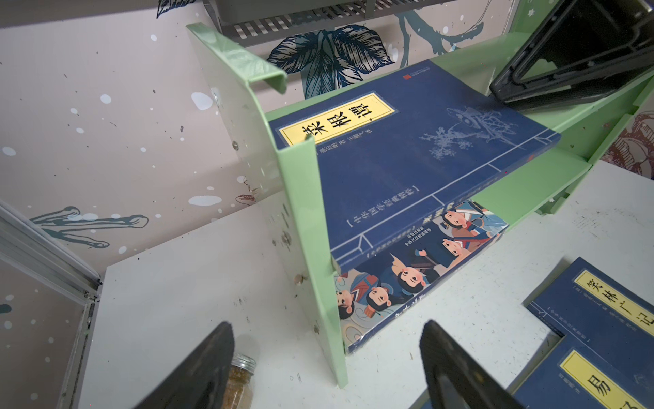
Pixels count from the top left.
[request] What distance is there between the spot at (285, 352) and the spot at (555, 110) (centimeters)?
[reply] 40.5 centimeters
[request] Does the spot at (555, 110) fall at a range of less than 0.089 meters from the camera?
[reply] no
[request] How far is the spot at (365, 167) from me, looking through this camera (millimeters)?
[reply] 159 millimeters
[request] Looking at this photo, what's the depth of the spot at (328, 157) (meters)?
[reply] 0.172 meters
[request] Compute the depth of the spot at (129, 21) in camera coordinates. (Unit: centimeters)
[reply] 33.0 centimeters
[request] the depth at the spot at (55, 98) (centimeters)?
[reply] 33.3 centimeters
